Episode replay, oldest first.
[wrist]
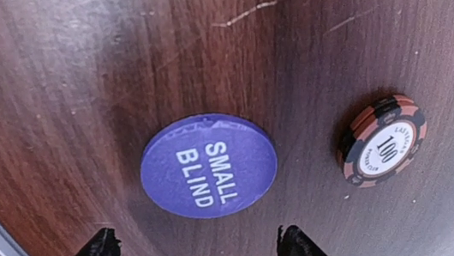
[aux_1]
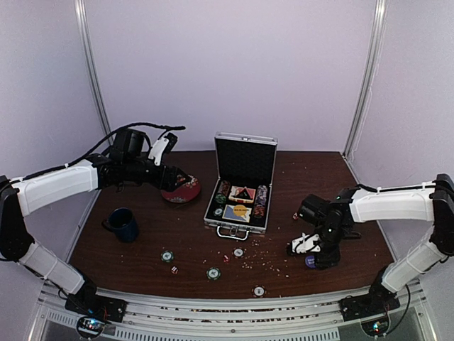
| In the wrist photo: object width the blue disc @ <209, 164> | 4.6 cm |
